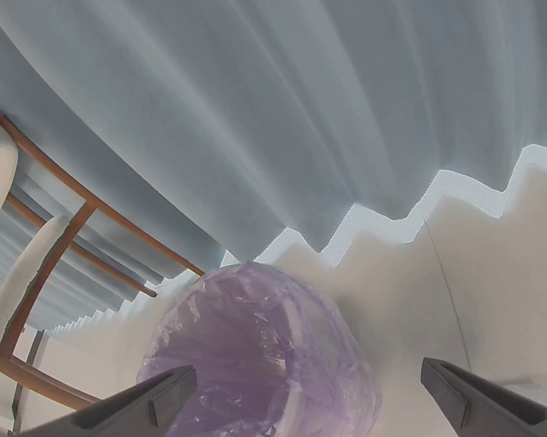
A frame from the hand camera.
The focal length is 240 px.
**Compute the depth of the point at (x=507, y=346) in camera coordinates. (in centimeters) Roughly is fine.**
Close to 21 cm.

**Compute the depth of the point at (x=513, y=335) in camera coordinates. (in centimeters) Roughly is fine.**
Close to 21 cm.

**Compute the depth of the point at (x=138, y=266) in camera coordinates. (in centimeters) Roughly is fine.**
Close to 77 cm.

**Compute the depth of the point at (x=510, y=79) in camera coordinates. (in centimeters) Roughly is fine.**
Close to 21 cm.

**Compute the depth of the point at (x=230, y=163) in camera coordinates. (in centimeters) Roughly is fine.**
Close to 49 cm.

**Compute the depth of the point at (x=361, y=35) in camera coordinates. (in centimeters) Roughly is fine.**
Close to 25 cm.

